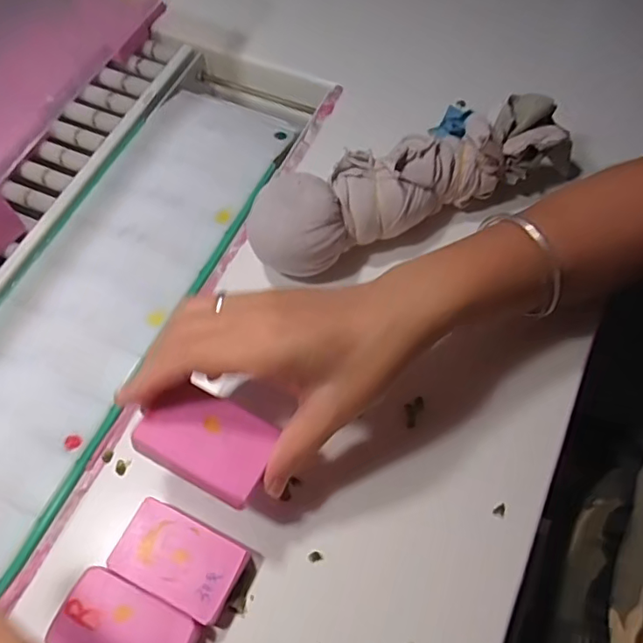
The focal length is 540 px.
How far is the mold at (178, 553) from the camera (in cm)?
30.4
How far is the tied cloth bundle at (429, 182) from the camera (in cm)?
38.0
